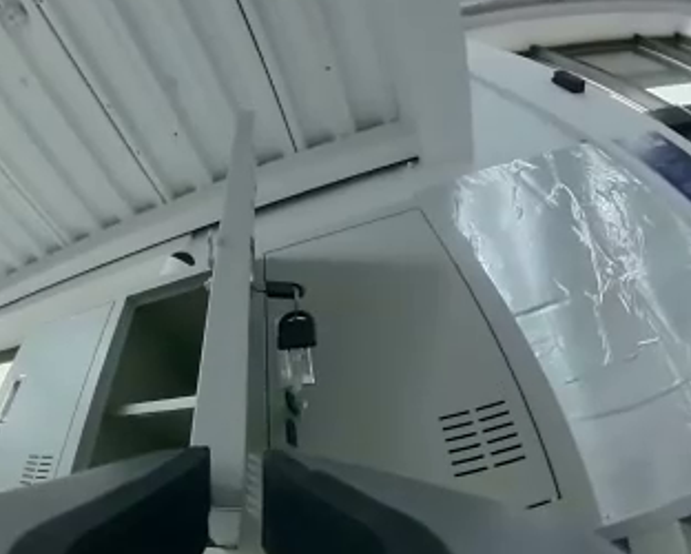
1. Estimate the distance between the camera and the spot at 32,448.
33.9 centimeters
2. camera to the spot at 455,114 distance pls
135.5 centimeters
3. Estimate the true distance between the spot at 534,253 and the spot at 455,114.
104.5 centimeters
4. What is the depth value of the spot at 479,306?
41.0 centimeters
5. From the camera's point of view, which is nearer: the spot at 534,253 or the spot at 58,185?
the spot at 534,253
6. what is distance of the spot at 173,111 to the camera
128.8 centimeters
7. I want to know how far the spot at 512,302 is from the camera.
47.4 centimeters
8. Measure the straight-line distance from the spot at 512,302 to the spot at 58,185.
198.6 centimeters
